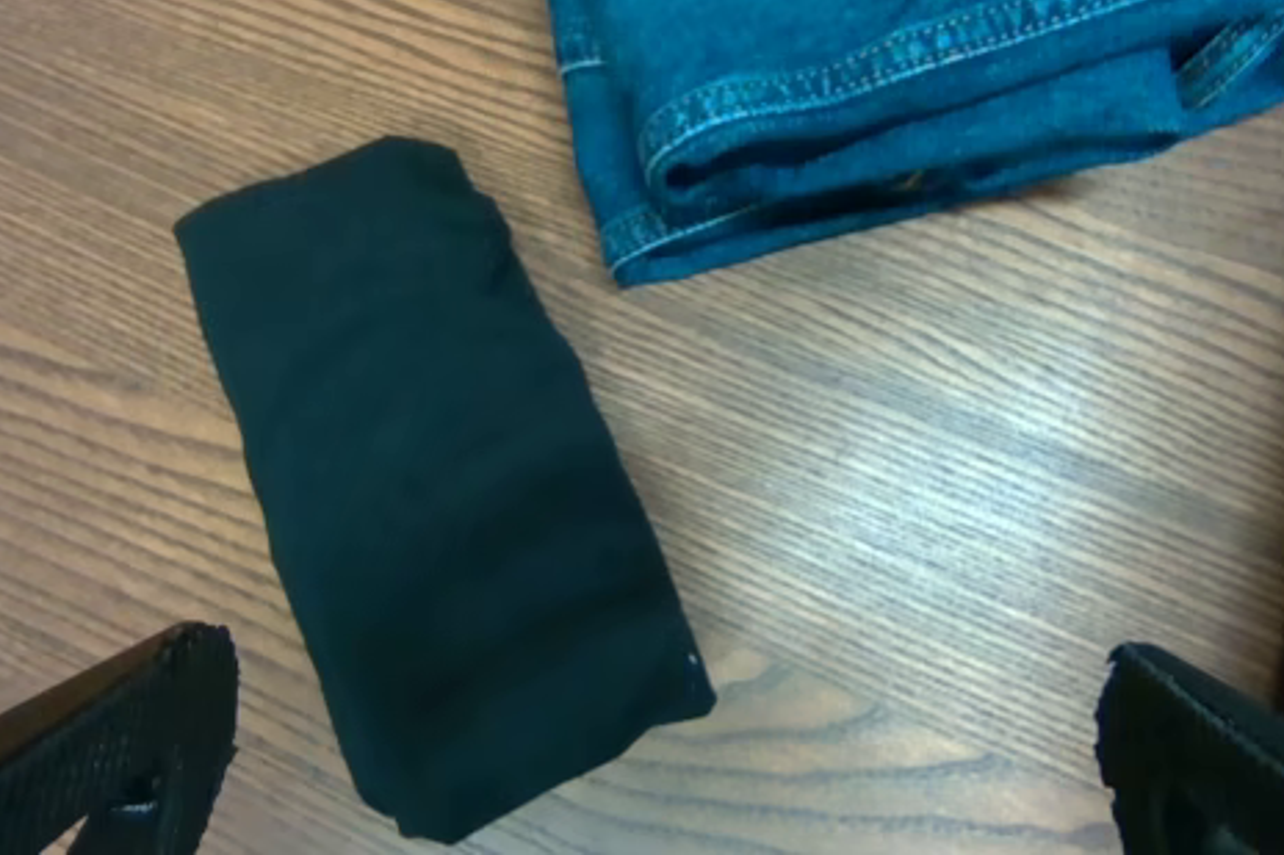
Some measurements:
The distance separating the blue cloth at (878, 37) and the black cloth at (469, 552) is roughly 17 centimetres.
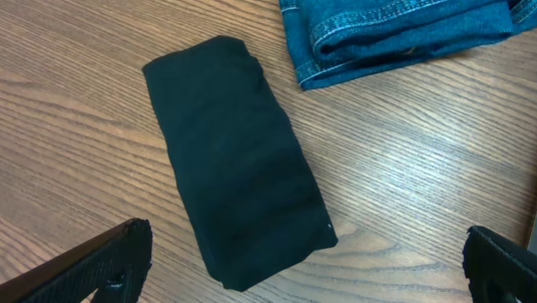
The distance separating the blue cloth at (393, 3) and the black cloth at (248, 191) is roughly 17 centimetres.
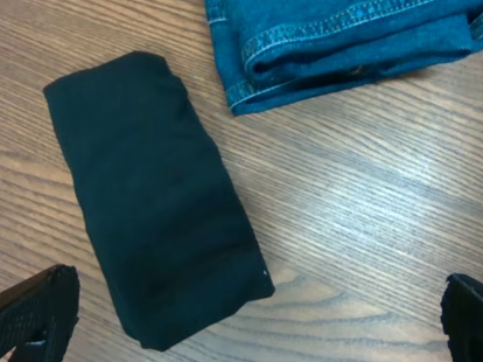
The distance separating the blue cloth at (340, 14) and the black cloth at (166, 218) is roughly 16 centimetres.
